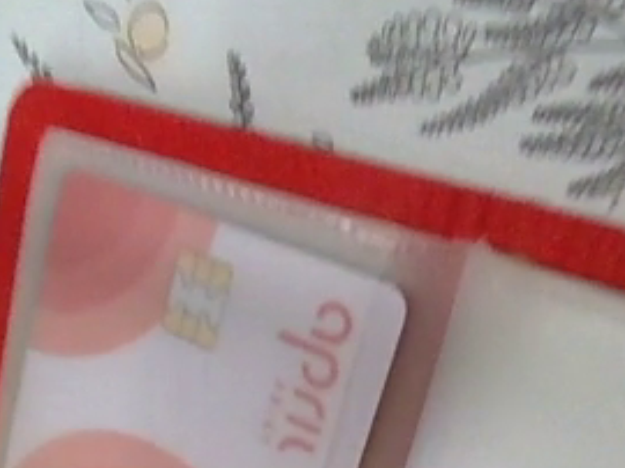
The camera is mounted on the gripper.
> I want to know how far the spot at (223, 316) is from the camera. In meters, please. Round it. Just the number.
0.12
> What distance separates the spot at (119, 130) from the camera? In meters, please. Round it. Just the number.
0.13
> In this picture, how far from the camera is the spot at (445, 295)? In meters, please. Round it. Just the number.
0.11
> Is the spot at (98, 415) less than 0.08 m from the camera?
No.
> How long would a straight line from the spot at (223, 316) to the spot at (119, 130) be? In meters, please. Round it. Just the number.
0.03
